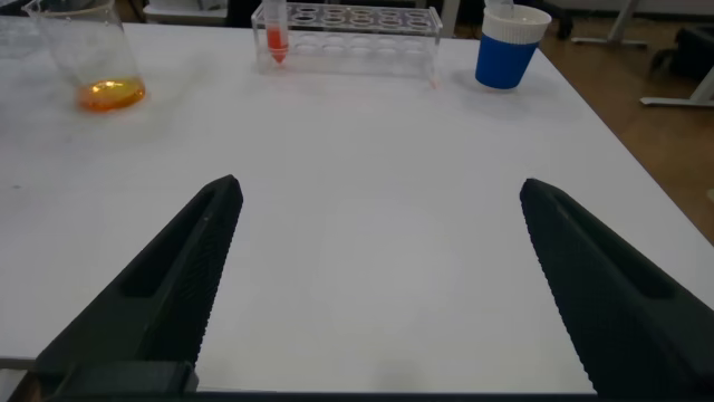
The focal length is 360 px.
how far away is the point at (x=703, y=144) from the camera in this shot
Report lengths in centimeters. The depth is 172.5 cm.
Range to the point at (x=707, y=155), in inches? I'd say 65.6 in.
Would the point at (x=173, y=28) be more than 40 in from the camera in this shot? No
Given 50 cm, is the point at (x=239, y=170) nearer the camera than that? Yes
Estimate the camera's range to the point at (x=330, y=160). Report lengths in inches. The point at (x=330, y=160) sits about 14.4 in away.
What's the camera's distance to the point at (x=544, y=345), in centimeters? Looks like 23.4 cm.
